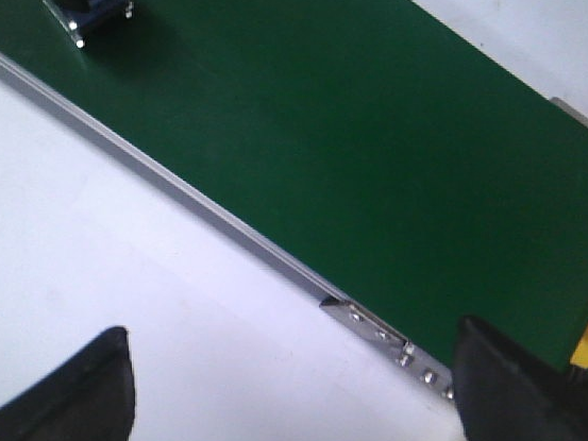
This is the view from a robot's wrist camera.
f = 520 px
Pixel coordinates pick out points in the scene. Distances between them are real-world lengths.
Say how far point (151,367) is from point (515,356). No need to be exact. 240 millimetres
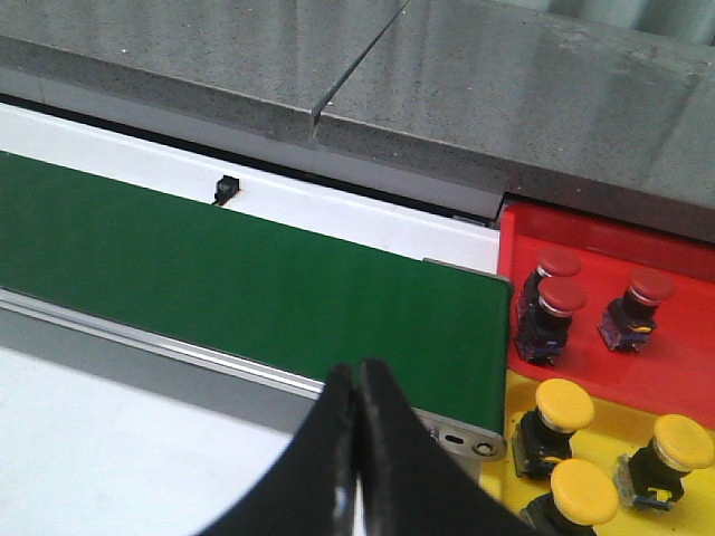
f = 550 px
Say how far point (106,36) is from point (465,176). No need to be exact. 470 millimetres
